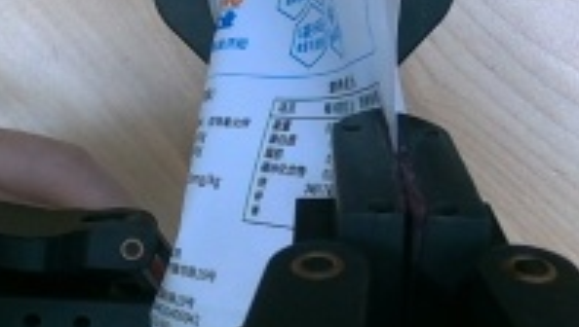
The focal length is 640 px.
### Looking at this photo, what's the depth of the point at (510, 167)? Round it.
26 cm

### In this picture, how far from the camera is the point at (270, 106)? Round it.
13 cm

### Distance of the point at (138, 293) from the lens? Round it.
15 cm

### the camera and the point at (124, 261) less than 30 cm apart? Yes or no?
yes

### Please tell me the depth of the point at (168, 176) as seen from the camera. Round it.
27 cm

